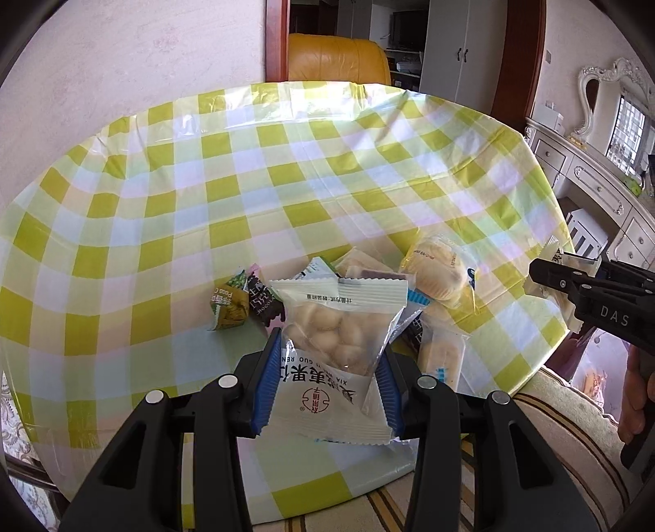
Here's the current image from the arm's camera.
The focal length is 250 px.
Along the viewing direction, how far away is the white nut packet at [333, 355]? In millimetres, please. around 102 millimetres
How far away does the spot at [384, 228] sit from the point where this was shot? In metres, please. around 0.343 metres
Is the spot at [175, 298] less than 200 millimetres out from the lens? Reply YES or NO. NO
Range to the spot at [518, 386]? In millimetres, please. around 191 millimetres
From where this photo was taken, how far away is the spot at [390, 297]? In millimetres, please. around 102 millimetres
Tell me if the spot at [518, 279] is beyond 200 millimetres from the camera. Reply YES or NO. YES
